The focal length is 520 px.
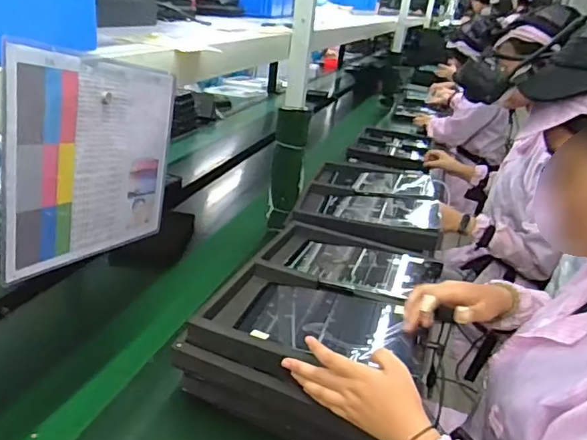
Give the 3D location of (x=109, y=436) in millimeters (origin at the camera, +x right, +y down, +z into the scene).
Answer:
(-249, 292, 653)

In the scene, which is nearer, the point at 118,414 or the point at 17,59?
the point at 17,59

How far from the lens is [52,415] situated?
67.6 cm

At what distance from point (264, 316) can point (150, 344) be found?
22.8 centimetres

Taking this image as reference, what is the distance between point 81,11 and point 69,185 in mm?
169

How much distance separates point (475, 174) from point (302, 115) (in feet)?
3.126

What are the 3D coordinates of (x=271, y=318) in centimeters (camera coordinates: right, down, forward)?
(-3.7, 15.2, 78.6)

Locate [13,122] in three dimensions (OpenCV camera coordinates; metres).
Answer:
(-0.246, -0.084, 0.445)

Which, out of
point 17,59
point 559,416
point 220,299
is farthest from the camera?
point 220,299

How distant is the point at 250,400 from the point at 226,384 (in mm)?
40

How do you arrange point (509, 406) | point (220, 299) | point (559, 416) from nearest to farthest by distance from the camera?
point (559, 416) < point (509, 406) < point (220, 299)

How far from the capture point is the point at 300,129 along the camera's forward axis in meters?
1.293

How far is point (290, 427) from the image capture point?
0.680 m

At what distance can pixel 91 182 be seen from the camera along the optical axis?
0.571 meters

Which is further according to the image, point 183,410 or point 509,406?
point 183,410

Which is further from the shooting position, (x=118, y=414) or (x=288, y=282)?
(x=288, y=282)

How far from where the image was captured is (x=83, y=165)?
1.817 feet

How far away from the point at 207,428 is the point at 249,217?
705 millimetres

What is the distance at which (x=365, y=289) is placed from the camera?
0.853 m

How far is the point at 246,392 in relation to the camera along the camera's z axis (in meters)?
0.683

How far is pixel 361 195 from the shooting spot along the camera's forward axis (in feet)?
4.379

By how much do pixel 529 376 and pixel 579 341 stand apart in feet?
0.225

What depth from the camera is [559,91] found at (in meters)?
0.504
